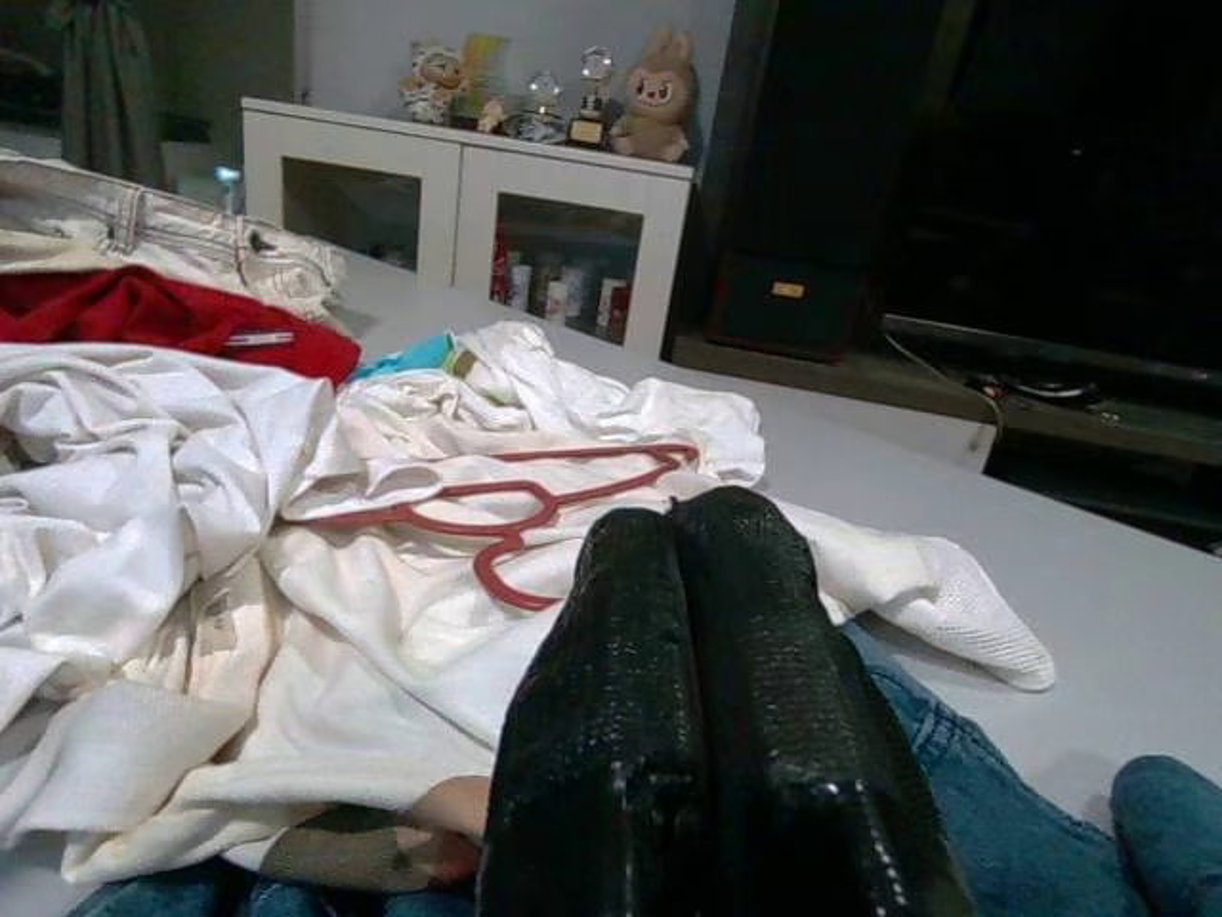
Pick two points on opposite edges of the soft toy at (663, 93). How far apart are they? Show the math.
True size ≈ 13.9 cm
Opposite edges: (626, 89), (694, 98)
Size in the image = √((694 − 626)² + (98 − 89)²) = 69 px
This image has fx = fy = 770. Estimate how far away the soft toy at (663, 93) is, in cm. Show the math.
Distance = focal length × true size ÷ size in the image = 770 × 13.9 ÷ 69 = 155.1 cm
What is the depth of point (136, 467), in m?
0.333
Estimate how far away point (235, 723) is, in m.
0.236
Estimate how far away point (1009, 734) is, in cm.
34.0
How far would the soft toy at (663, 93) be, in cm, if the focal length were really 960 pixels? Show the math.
Distance = focal length × true size ÷ size in the image = 960 × 13.9 ÷ 69 = 193.4 cm
